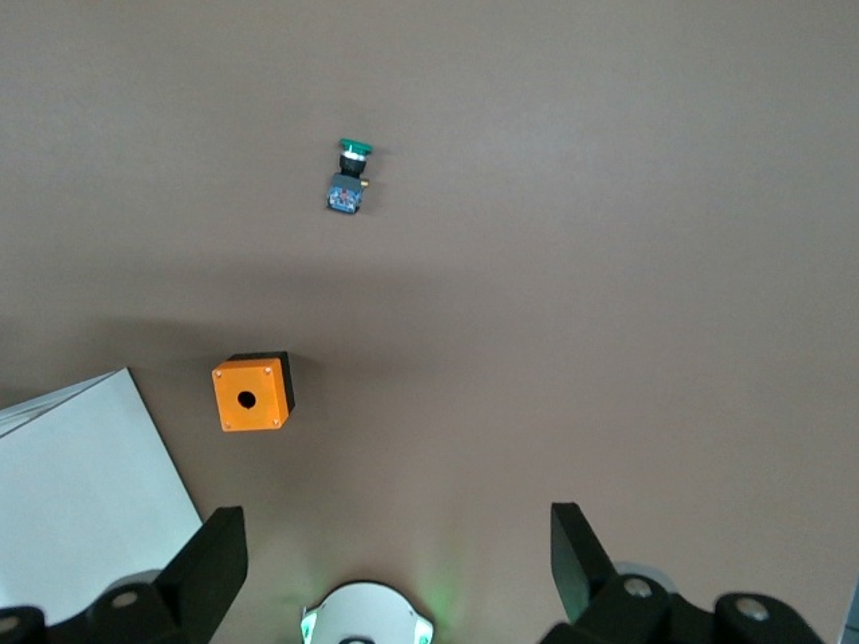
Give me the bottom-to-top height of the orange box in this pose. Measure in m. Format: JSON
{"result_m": 0.06}
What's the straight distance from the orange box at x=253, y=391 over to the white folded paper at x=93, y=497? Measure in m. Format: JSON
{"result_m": 0.19}
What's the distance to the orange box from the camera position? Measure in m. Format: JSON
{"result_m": 0.61}
